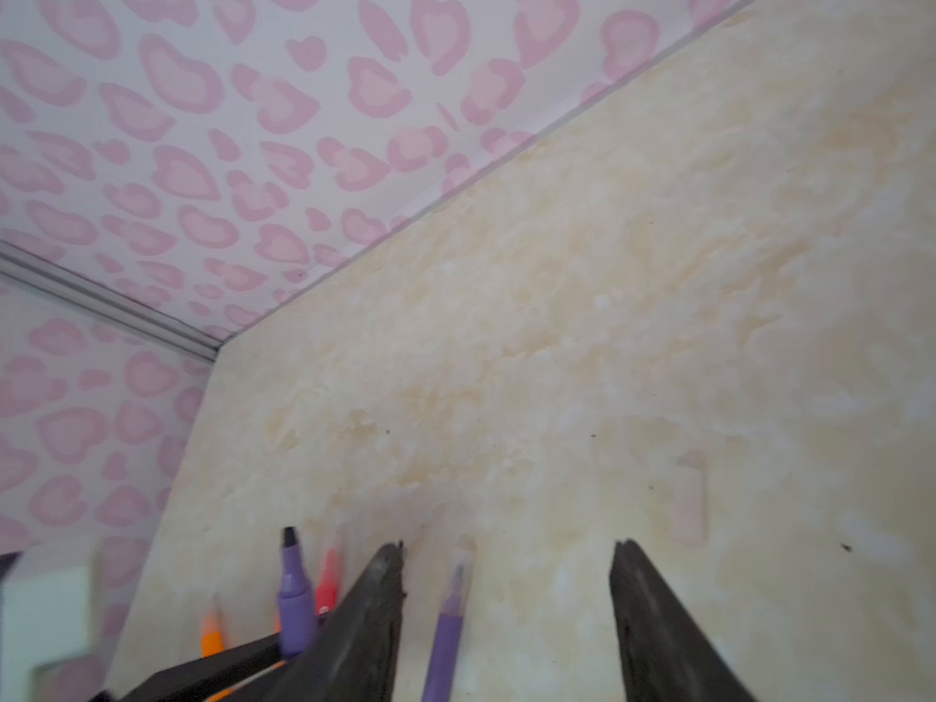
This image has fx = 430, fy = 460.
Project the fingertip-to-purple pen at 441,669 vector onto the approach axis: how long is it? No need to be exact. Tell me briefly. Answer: Around 82 mm forward.
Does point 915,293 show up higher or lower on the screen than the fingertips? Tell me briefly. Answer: In the picture, point 915,293 appears higher than the fingertips.
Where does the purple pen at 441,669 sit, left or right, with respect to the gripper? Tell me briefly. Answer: That's left.
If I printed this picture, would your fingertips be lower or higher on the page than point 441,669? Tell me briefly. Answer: In the picture, the fingertips appear higher than point 441,669.
